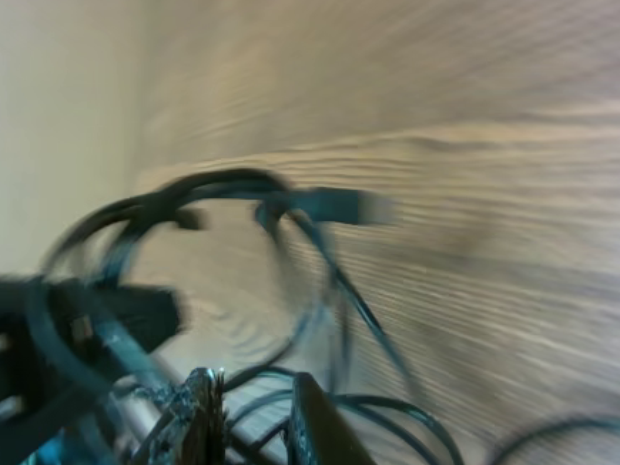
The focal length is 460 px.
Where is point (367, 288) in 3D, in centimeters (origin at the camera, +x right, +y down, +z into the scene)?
(3.7, 3.7, 31.2)

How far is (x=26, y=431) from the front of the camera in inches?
5.51

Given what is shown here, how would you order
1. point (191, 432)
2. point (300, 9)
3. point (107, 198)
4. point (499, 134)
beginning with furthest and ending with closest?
point (107, 198) > point (300, 9) > point (499, 134) > point (191, 432)

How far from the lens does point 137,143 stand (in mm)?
865

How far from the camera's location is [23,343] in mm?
148

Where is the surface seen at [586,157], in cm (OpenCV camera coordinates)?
(11.9, -3.3, 21.2)

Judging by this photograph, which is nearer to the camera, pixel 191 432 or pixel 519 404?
pixel 191 432

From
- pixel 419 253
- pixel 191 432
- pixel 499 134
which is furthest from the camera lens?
pixel 419 253

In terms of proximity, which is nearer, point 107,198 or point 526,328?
point 526,328

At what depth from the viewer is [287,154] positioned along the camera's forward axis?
1.346 ft

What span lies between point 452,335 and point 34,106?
31.85 inches

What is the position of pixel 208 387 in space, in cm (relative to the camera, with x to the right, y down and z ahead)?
(-1.9, 2.8, 8.3)

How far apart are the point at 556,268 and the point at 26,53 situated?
0.877 m

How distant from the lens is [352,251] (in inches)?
12.84

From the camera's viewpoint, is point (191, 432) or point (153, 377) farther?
point (153, 377)

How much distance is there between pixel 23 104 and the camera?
29.78 inches

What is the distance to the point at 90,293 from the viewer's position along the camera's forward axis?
0.156 metres

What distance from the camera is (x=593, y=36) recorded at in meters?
0.215

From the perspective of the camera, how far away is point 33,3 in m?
0.760

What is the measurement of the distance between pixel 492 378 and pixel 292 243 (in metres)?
0.195

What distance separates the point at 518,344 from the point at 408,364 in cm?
6.9

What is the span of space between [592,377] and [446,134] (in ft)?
0.460

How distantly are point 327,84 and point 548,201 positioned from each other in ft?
0.678
